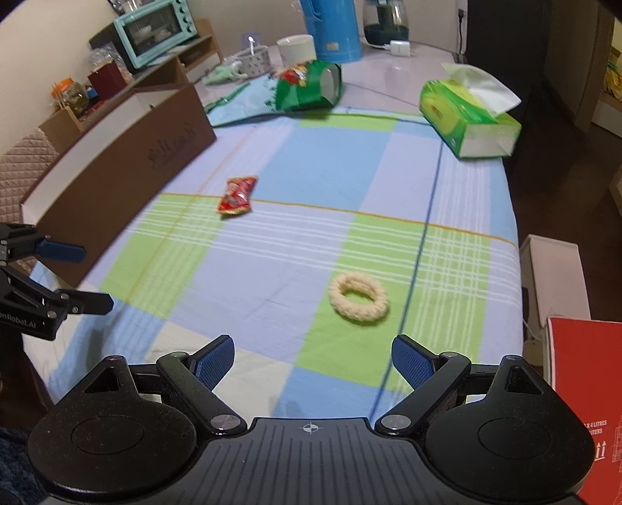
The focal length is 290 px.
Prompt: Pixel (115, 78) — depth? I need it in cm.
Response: It's 74.2 cm away.

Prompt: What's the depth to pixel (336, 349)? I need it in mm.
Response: Around 236 mm.

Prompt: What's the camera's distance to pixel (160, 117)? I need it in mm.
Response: I'd say 338 mm.

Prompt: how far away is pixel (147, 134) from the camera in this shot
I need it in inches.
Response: The depth is 13.2 in.

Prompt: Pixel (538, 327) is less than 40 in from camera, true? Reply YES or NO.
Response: YES

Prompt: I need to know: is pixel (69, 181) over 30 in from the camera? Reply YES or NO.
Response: NO

